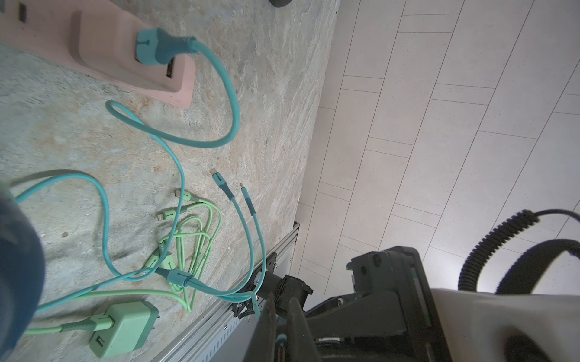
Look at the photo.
- Shift the hand to face the pink power strip: how much over and up or down?
a. right 12.4 cm, up 10.6 cm b. right 12.4 cm, down 10.6 cm c. left 12.4 cm, down 10.6 cm d. left 12.4 cm, up 10.6 cm
- d. left 12.4 cm, up 10.6 cm
- Quick check: fingertips to the pink power strip, along the approach axis, how far?
a. 12.8 cm b. 24.4 cm c. 6.7 cm
- c. 6.7 cm
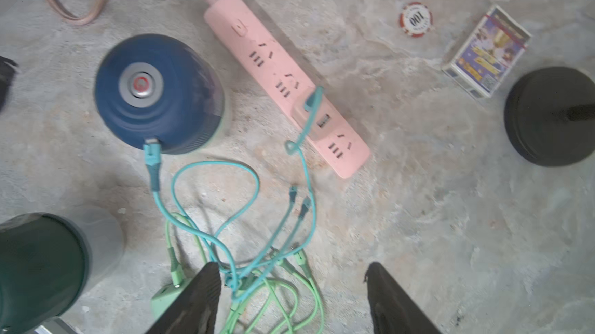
- Shift the hand to face the pink power strip: how much over and up or down?
a. right 7.0 cm, up 8.9 cm b. left 7.0 cm, up 8.9 cm c. right 7.0 cm, down 8.9 cm d. left 7.0 cm, down 8.9 cm
- b. left 7.0 cm, up 8.9 cm
- Quick check: fingertips to the pink power strip, along the approach axis, how far?
a. 11.0 cm b. 22.1 cm
- b. 22.1 cm
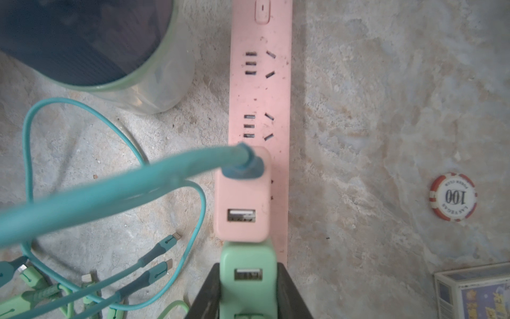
- Shift the hand to face the green adapter located at column 248, row 261: how much over and up or down, in centimetres?
- right 0.0 cm, up 1.8 cm
- Quick check: fingertips to the pink power strip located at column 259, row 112, along the approach axis, how far?
a. 12.9 cm b. 4.0 cm c. 23.3 cm d. 7.2 cm
- d. 7.2 cm
